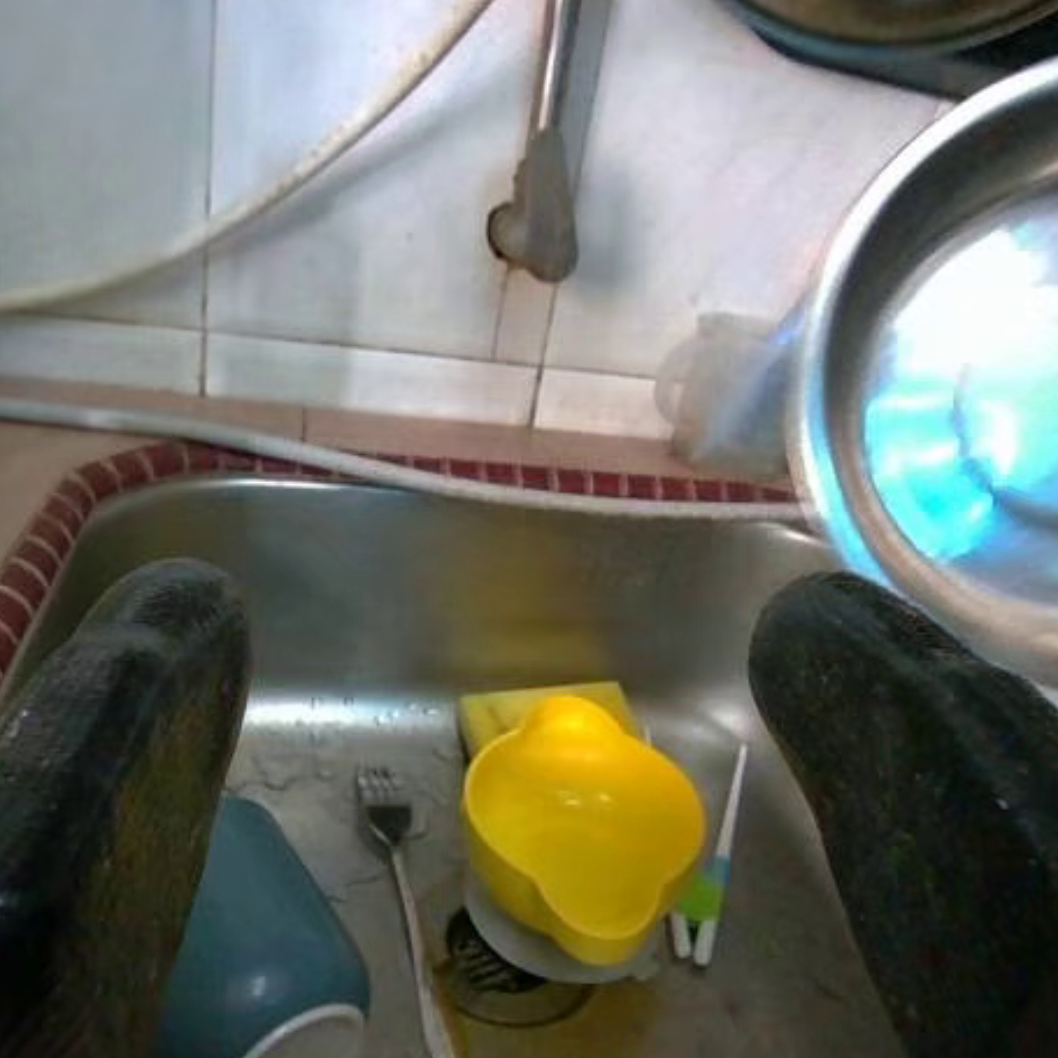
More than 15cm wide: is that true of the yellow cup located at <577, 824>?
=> Nope
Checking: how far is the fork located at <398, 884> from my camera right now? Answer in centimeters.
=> 43.7
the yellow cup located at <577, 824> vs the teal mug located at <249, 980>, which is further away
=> yellow cup
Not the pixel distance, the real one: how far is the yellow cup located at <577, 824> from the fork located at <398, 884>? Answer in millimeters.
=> 90
